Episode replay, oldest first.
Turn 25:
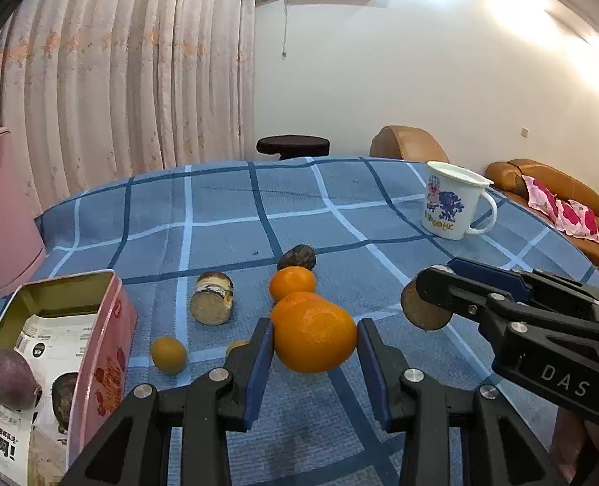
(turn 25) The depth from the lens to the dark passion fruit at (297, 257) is twenty-four centimetres.
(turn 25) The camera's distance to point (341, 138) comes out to two hundred forty-three centimetres.
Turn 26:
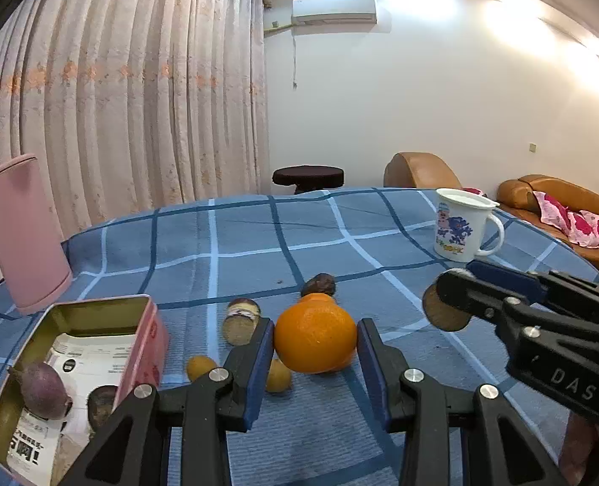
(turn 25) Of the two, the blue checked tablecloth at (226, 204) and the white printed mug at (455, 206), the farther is the blue checked tablecloth.
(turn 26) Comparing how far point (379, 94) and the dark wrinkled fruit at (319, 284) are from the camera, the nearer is the dark wrinkled fruit at (319, 284).
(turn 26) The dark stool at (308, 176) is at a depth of two hundred seven centimetres.
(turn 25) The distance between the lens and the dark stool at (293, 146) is one hundred ninety-seven centimetres.
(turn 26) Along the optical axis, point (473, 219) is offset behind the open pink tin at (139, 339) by fifteen centimetres.
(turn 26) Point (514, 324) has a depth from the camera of eight centimetres.
